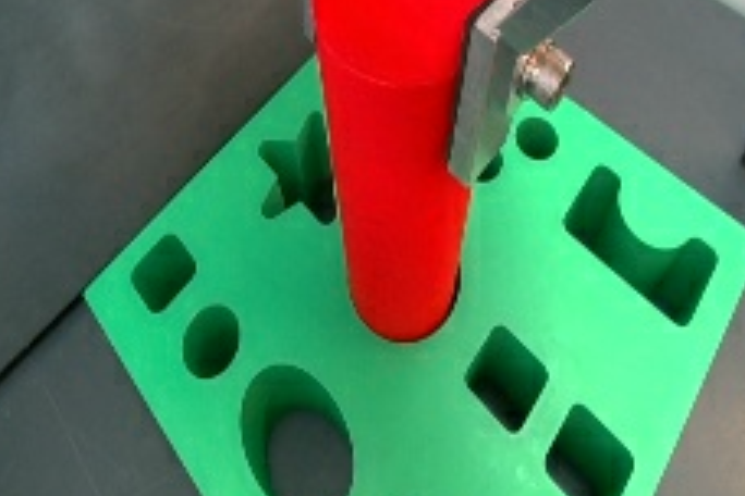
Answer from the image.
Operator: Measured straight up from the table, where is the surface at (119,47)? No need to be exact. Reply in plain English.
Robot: Its height is 6cm.
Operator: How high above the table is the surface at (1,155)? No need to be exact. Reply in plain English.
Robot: It's 6cm up.
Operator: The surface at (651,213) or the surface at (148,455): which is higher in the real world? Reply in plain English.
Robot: The surface at (651,213) is higher.
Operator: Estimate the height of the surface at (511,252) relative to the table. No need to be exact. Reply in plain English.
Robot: Its height is 5cm.
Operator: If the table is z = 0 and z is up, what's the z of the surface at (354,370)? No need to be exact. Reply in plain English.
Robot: It's 5cm up.
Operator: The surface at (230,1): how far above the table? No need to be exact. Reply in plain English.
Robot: Its height is 5cm.
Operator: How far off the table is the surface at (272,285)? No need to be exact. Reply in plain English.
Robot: Its height is 5cm.
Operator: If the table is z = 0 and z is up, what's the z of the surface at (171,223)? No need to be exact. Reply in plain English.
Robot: Its height is 5cm.
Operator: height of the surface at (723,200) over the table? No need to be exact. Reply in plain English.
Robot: Its height is 0cm.
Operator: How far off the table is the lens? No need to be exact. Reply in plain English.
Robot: The camera is at 26cm.
